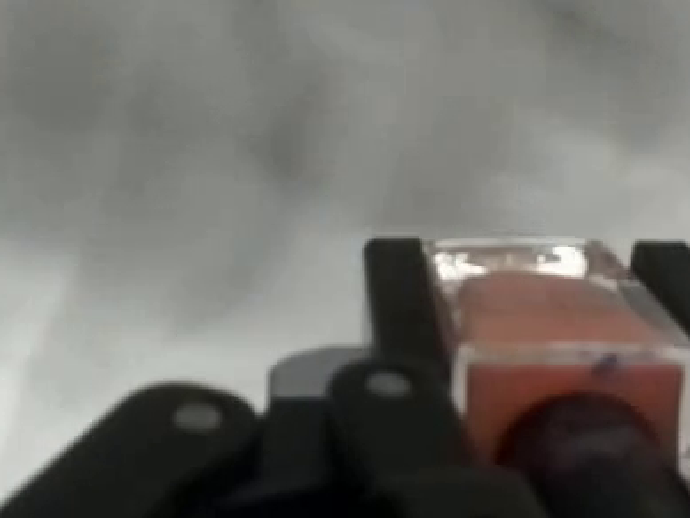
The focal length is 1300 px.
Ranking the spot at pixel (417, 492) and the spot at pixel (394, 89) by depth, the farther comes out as the spot at pixel (394, 89).
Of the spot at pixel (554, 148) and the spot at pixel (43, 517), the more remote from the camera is the spot at pixel (554, 148).
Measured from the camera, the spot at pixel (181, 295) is 23cm away.
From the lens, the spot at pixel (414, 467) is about 11cm away.
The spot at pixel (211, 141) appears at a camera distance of 22cm.
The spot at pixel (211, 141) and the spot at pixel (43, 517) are 12cm apart.
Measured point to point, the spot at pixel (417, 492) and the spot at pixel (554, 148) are 12cm apart.
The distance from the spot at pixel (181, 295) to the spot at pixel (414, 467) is 12cm.
